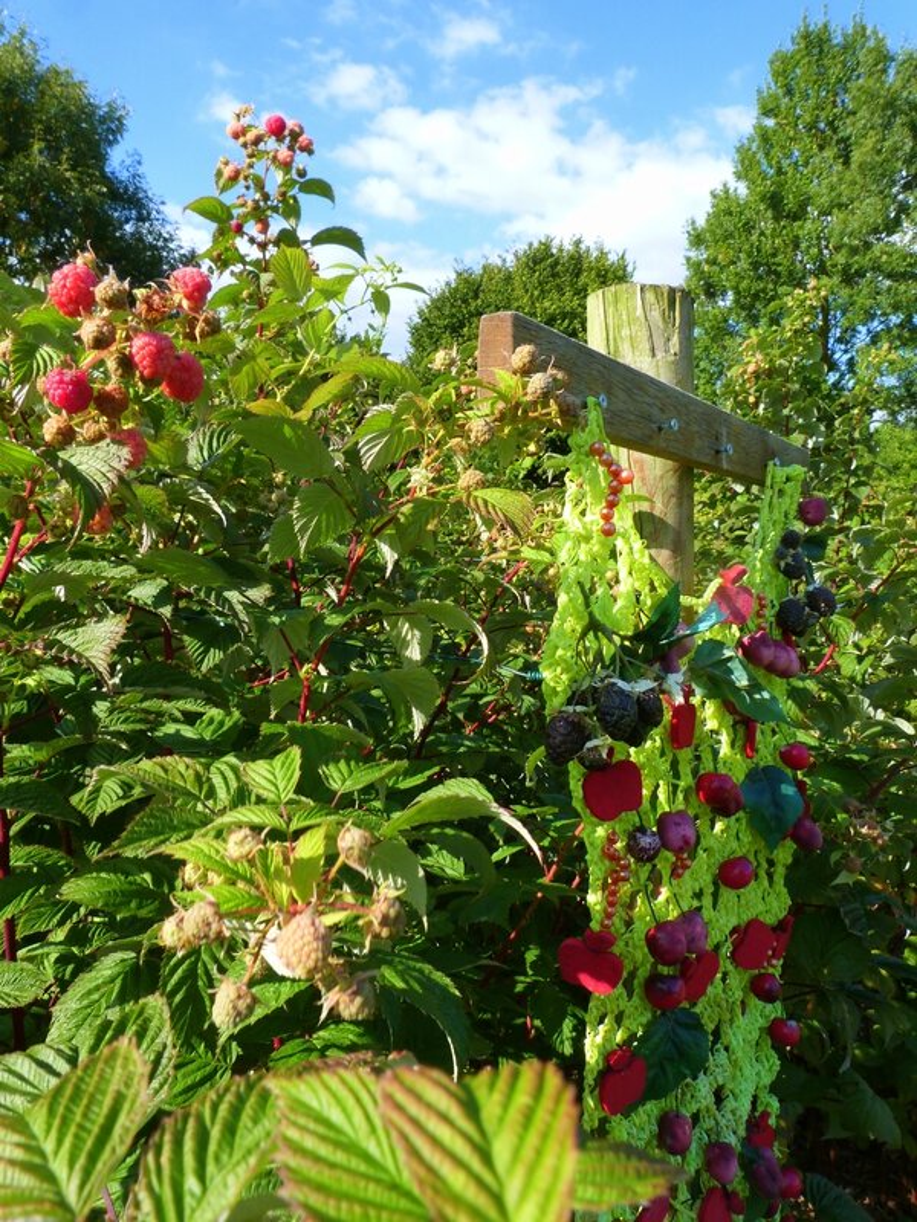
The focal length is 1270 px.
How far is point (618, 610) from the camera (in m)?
1.088
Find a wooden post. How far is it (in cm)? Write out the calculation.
Position in the image: (670, 361)
Edge pixels: (636, 284), (685, 590)
Span in pixels = sqrt((685 - 636)^2 + (590 - 284)^2) = 310 px
Actual span: about 35.7 cm
Depth = focal length * actual span / span in pixels = 1270 * 35.7 / 310 = 146.3 cm
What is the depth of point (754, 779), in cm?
119.8
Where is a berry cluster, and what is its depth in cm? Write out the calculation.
Position in the image: (613, 486)
Edge pixels: (602, 442), (612, 536)
Span in pixels = sqrt((612 - 602)^2 + (536 - 442)^2) = 95 px
Actual span: about 8.3 cm
Depth = focal length * actual span / span in pixels = 1270 * 8.3 / 95 = 111.0 cm
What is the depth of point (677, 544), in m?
1.479
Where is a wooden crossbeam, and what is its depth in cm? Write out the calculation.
Position in the image: (641, 405)
Edge pixels: (482, 329), (806, 463)
Span in pixels = sqrt((806 - 482)^2 + (463 - 329)^2) = 351 px
Actual span: about 34.9 cm
Depth = focal length * actual span / span in pixels = 1270 * 34.9 / 351 = 126.3 cm
